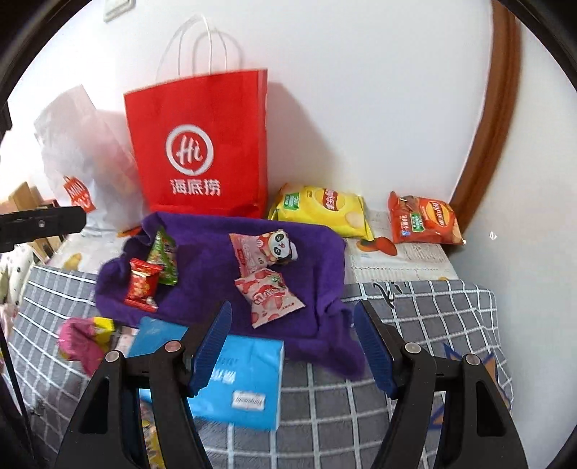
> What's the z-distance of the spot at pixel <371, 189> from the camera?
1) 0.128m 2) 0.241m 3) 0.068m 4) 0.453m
4
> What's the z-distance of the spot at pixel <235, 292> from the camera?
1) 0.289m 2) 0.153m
1
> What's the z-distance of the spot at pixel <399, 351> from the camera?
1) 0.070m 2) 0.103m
1
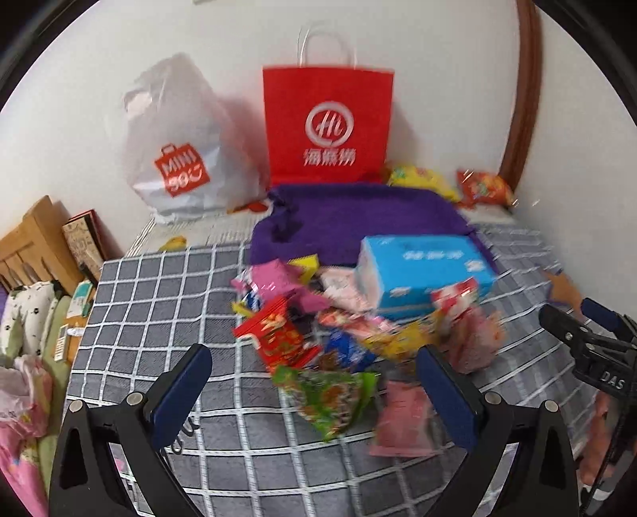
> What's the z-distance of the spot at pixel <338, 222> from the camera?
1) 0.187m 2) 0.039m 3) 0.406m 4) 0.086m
3
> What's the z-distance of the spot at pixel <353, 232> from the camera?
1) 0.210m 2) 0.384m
2
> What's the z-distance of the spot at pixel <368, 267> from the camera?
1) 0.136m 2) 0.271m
2
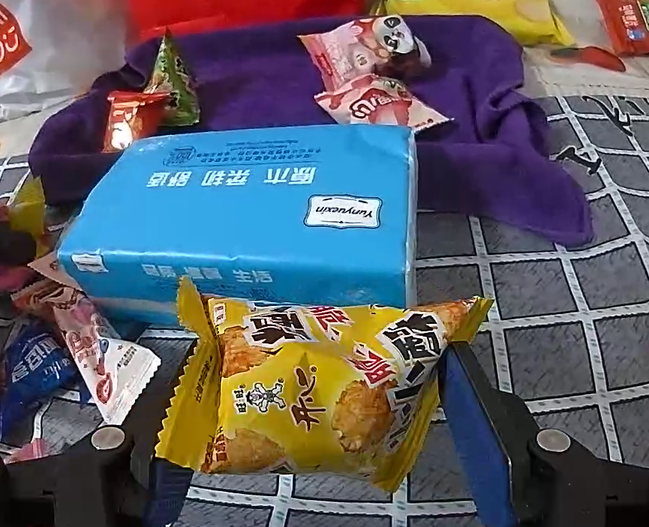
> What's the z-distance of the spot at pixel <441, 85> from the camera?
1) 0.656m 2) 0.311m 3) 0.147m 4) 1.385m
2
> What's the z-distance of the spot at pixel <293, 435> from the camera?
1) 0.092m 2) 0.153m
1
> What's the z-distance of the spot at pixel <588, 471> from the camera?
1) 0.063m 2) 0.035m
1
